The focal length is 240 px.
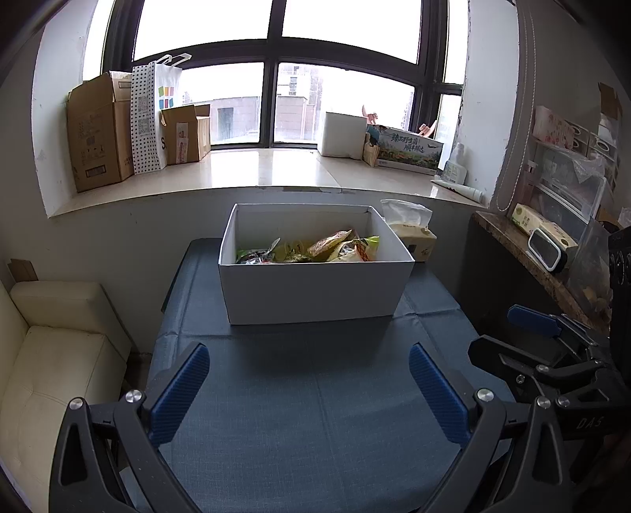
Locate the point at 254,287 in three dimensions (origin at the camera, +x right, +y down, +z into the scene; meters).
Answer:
(-0.078, 0.019, 0.328)

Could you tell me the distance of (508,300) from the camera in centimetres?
104.4

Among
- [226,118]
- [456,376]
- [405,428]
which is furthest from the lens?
[226,118]

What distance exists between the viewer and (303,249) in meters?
0.513

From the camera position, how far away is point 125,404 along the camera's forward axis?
54mm

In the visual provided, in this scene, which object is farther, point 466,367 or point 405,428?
point 466,367

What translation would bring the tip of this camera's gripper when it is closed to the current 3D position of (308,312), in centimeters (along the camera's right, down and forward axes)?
(-0.5, 2.6, 24.5)

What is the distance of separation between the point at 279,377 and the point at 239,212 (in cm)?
32.5

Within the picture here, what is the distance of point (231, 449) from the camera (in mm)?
222

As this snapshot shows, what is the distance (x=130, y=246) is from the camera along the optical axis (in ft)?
1.751

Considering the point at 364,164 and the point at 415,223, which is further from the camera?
the point at 364,164

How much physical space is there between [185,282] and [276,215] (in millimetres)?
230

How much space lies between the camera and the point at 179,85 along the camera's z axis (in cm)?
65.4

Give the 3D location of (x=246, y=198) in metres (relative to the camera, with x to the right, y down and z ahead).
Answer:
(-0.152, -0.175, 0.533)

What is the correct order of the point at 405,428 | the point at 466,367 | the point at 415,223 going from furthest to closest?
1. the point at 415,223
2. the point at 466,367
3. the point at 405,428

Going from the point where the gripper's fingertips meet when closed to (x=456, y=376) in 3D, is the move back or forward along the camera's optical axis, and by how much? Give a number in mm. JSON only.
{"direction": "back", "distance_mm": 60}

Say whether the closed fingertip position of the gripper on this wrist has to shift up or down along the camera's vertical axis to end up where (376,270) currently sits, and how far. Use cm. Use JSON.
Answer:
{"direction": "up", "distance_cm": 3.9}

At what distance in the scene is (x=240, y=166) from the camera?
666mm

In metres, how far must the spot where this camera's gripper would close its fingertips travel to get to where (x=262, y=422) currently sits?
0.205

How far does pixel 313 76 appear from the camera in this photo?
0.795 m

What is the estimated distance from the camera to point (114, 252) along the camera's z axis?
52.9 centimetres

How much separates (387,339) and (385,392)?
0.324 feet

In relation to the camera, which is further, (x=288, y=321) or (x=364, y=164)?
(x=364, y=164)

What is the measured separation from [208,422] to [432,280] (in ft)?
1.710

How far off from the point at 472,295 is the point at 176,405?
1.178m

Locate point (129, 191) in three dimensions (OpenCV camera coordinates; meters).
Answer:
(-0.502, -0.226, 0.500)

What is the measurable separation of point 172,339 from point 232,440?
18.9cm
